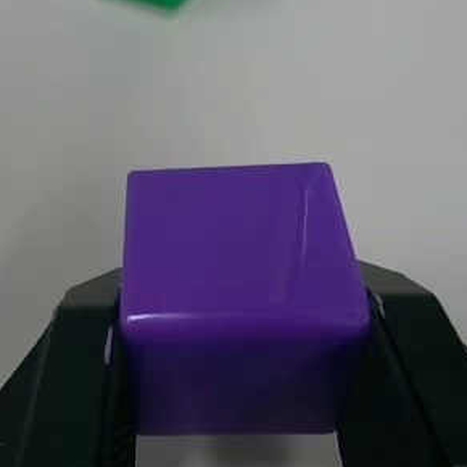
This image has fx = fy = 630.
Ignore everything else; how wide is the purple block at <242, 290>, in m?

0.028

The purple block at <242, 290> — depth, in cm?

7.3

